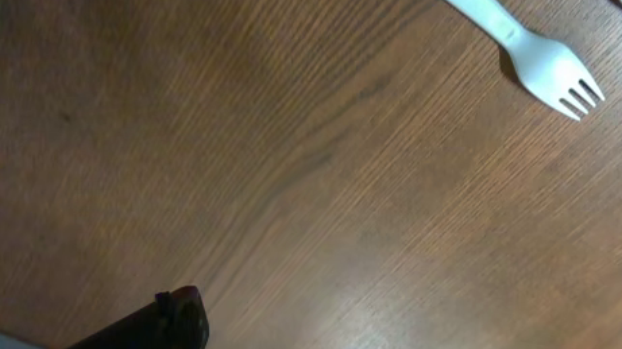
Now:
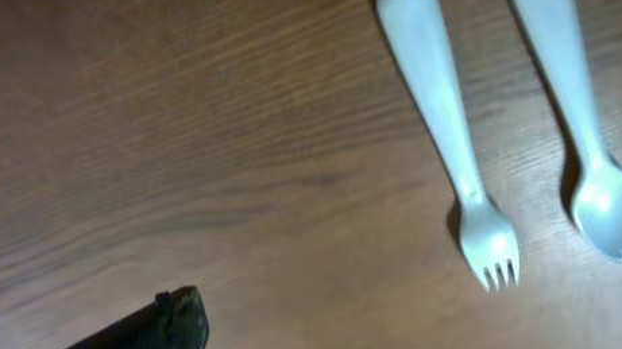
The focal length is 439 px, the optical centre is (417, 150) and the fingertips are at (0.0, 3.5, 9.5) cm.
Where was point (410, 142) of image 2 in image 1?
[429, 14]
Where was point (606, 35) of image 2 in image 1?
out of view
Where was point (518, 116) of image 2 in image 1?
out of view
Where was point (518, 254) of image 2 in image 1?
[588, 70]
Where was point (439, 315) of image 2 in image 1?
[545, 163]
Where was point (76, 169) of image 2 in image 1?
[207, 163]
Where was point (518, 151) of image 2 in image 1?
out of view
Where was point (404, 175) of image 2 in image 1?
[441, 48]
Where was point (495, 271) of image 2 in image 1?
[574, 97]
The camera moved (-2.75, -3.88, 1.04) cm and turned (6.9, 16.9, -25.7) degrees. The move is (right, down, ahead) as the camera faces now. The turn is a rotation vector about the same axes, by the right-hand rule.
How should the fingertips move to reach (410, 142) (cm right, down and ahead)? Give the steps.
In image 1: (429, 14)
Lens distortion: small
With the camera's turn undone = (429, 14) rotated by (-6.9, -16.9, 25.7) degrees = (349, 57)
Disparity in y = 57 − 142 = -85 px
Pixels from centre = 57 − 150 = -93 px
Depth = (focal length × move down − pixels from centre × move ahead) / disparity = (439 × (-3.88) − (-93) × 1.04) / (-85) = (-1703.32 − (-96.72)) / (-85) = -1606.6 / (-85) = 18.9 cm
Right of the camera = (x − centre x) × depth / focal length = (410 − 417) × 18.9 / 439 = -0.3 cm
Down from the camera = (y − centre y) × depth / focal length = (142 − 150) × 18.9 / 439 = -0.3 cm
Offset = (right, down, depth) − fingertips = (-0.3, -0.3, 18.9) − (0.0, 3.5, 9.5) = (-0.3, -3.8, 9.4) cm
Between the fingers? no
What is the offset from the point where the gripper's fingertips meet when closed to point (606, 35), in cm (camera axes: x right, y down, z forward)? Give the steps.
In image 1: out of view, so can't triangulate
Depth ≈ 18.1 cm
Right of the camera = (x − centre x) × depth / focal length = (606 − 417) × 18.1 / 439 = 7.8 cm
Down from the camera = (y − centre y) × depth / focal length = (35 − 150) × 18.1 / 439 = -4.7 cm
Offset = (right, down, depth) − fingertips = (7.8, -4.7, 18.1) − (0.0, 3.5, 9.5) = (7.8, -8.2, 8.6) cm
Between the fingers? no
